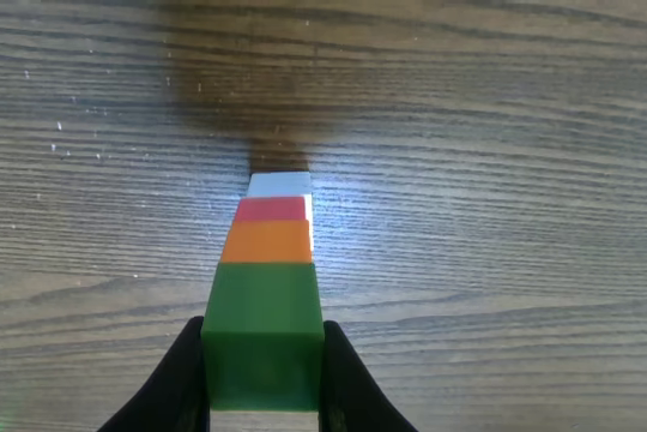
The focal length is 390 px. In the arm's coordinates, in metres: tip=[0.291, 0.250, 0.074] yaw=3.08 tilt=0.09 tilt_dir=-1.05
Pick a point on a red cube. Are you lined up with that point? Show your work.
Red cube: pixel (273, 209)
Where the gripper would land: (270, 340)
Gap right in the picture ≈ -0.002 m
Gap up in the picture ≈ 0.016 m
Picture right, in the arm's axes = (cos(yaw), sin(yaw)) = (cos(3.08), sin(3.08)) = (-0.998, 0.062)
Picture up, in the arm's axes = (-sin(yaw), cos(yaw)) = (-0.062, -0.998)
Move = gap right * picture right + gap up * picture up = -0.002 * (-0.998, 0.062) + 0.016 * (-0.062, -0.998) = (0.001, -0.016) m
Target = tip + move = (0.291, 0.250) + (0.001, -0.016) = (0.292, 0.234) m
Distance to move = sqrt(0.001^2 + (-0.016)^2) = 0.016 m
Lined up (within 0.02 m)? 0.016 < 0.02, so yes
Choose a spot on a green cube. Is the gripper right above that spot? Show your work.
Green cube: pixel (261, 301)
Where the gripper would land: (270, 340)
Gap right in the picture ≈ -0.003 m
Gap up in the picture ≈ 0.013 m
Picture right, in the arm's axes = (cos(yaw), sin(yaw)) = (cos(3.08), sin(3.08)) = (-0.998, 0.062)
Picture up, in the arm's axes = (-sin(yaw), cos(yaw)) = (-0.062, -0.998)
Move = gap right * picture right + gap up * picture up = -0.003 * (-0.998, 0.062) + 0.013 * (-0.062, -0.998) = (0.002, -0.013) m
Target = tip + move = (0.291, 0.250) + (0.002, -0.013) = (0.293, 0.237) m
Distance to move = sqrt(0.002^2 + (-0.013)^2) = 0.013 m
Lined up (within 0.02 m)? 0.013 < 0.02, so yes
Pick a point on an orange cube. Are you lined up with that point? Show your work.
Orange cube: pixel (267, 241)
Where the gripper would land: (270, 340)
Gap right in the picture ≈ -0.003 m
Gap up in the picture ≈ 0.015 m
Picture right, in the arm's axes = (cos(yaw), sin(yaw)) = (cos(3.08), sin(3.08)) = (-0.998, 0.062)
Picture up, in the arm's axes = (-sin(yaw), cos(yaw)) = (-0.062, -0.998)
Move = gap right * picture right + gap up * picture up = -0.003 * (-0.998, 0.062) + 0.015 * (-0.062, -0.998) = (0.002, -0.015) m
Target = tip + move = (0.291, 0.250) + (0.002, -0.015) = (0.293, 0.235) m
Distance to move = sqrt(0.002^2 + (-0.015)^2) = 0.015 m
Lined up (within 0.02 m)? 0.015 < 0.02, so yes
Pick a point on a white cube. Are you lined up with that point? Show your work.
White cube: pixel (282, 184)
Where the gripper would land: (270, 340)
Gap right in the picture ≈ -0.001 m
Gap up in the picture ≈ 0.016 m
Picture right, in the arm's axes = (cos(yaw), sin(yaw)) = (cos(3.08), sin(3.08)) = (-0.998, 0.062)
Picture up, in the arm's axes = (-sin(yaw), cos(yaw)) = (-0.062, -0.998)
Move = gap right * picture right + gap up * picture up = -0.001 * (-0.998, 0.062) + 0.016 * (-0.062, -0.998) = (0.000, -0.016) m
Target = tip + move = (0.291, 0.250) + (0.000, -0.016) = (0.291, 0.234) m
Distance to move = sqrt(0.000^2 + (-0.016)^2) = 0.016 m
Lined up (within 0.02 m)? 0.016 < 0.02, so yes
